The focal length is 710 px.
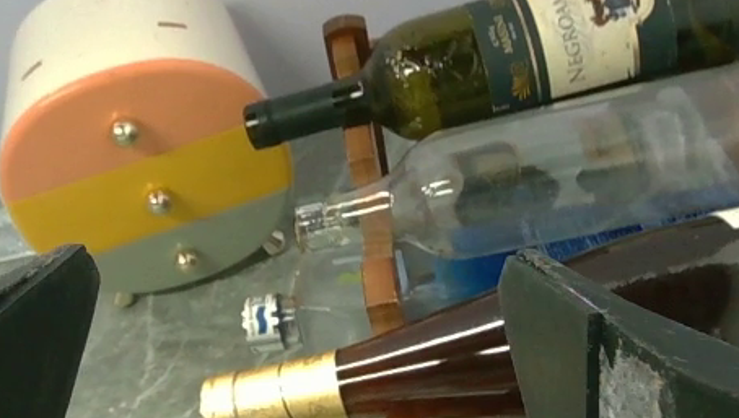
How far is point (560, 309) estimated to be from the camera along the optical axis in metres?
0.12

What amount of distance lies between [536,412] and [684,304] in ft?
0.51

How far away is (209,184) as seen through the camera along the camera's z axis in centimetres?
57.5

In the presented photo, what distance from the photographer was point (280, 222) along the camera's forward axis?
704mm

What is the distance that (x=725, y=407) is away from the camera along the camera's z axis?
0.07 m

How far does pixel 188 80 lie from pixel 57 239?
7.13 inches

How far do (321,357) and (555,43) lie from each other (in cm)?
21.0

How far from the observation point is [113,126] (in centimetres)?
51.0

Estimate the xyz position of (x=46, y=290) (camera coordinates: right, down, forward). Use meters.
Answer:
(-0.057, 0.014, 0.122)

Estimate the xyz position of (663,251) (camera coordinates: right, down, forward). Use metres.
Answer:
(0.110, 0.016, 0.273)

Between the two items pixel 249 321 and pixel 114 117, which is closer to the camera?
pixel 249 321

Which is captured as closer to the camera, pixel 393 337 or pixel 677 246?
pixel 677 246

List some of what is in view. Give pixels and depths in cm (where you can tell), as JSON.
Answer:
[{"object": "gold-capped wine bottle", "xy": [402, 373], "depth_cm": 28.6}, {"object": "clear bottle", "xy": [598, 173]}]

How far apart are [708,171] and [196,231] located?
413mm

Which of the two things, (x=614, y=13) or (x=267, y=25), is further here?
(x=267, y=25)

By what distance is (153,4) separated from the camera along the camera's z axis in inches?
22.30

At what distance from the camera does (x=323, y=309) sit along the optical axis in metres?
0.40

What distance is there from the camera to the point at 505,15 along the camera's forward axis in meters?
0.39
